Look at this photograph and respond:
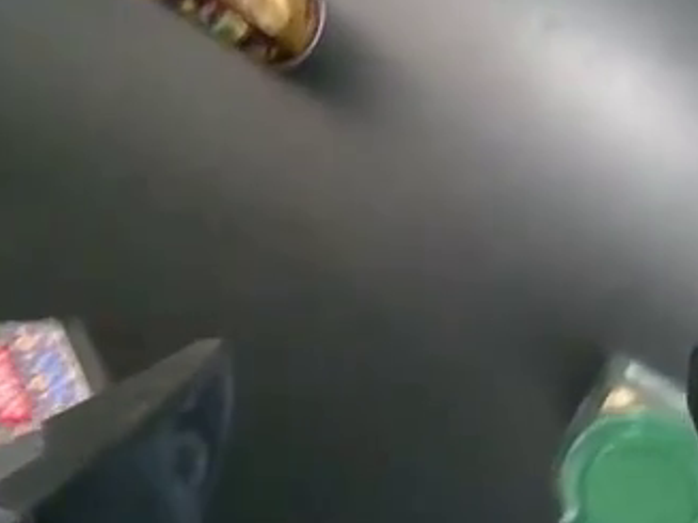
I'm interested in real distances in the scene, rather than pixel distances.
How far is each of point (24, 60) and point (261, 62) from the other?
0.518 feet

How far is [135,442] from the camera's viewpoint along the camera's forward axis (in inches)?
3.01

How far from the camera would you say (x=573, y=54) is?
11.80 inches

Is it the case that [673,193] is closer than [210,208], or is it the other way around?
[673,193]

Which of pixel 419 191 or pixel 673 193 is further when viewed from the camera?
pixel 419 191

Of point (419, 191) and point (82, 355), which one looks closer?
point (419, 191)

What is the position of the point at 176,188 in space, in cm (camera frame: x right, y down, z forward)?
(-9.1, -3.9, 37.4)

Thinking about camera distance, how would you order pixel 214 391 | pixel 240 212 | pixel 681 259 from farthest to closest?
pixel 240 212
pixel 681 259
pixel 214 391

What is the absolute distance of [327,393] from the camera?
13.28 inches

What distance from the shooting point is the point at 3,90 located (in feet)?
1.384

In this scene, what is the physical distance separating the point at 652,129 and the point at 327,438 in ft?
0.674

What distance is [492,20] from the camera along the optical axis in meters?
0.314

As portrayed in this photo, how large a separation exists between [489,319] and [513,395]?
36 millimetres

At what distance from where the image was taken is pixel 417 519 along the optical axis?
1.043 ft

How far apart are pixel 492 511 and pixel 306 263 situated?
14.4cm

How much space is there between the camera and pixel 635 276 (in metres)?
0.287

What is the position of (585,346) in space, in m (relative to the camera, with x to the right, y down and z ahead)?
(0.103, 0.037, 0.293)

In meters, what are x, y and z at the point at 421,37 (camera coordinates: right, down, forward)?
(0.035, -0.107, 0.326)

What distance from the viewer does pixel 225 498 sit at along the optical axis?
35.6cm

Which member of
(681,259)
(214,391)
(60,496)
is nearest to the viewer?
(60,496)

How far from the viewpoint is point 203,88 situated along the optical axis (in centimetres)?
37.0

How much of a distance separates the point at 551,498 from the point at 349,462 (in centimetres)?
9.5

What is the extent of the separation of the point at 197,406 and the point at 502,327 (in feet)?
0.765
